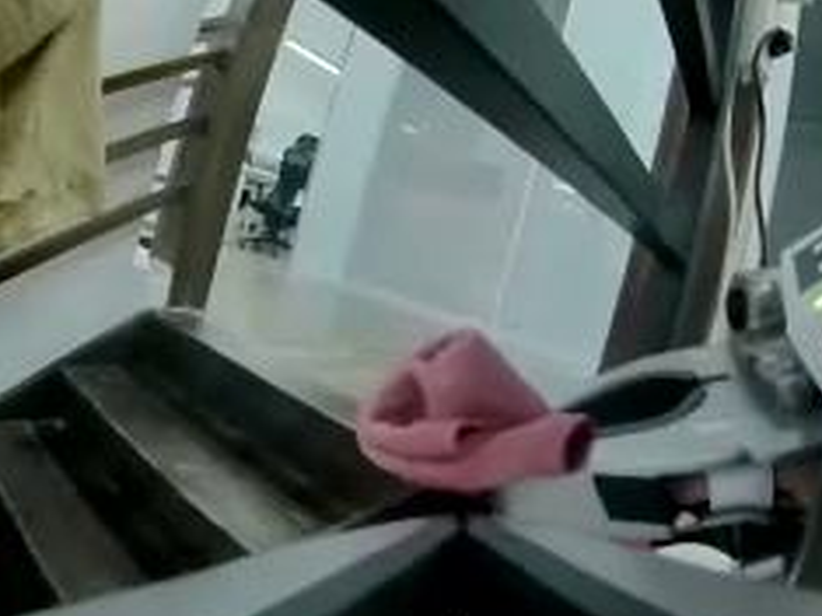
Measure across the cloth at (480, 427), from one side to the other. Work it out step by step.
Real span ≈ 5.4 cm
Opposite edges: (431, 488), (524, 374)
Span in pixels = √((524 - 431)² + (488 - 374)²) = 147 px
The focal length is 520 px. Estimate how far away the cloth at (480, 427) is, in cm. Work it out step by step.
Depth = focal length · real span / span in pixels = 520 · 5.4 / 147 = 19.1 cm
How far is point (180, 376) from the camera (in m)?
1.147
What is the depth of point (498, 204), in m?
2.889
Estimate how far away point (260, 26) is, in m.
1.328
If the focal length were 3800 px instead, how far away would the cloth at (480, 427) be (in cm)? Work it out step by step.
Depth = focal length · real span / span in pixels = 3800 · 5.4 / 147 = 139.6 cm
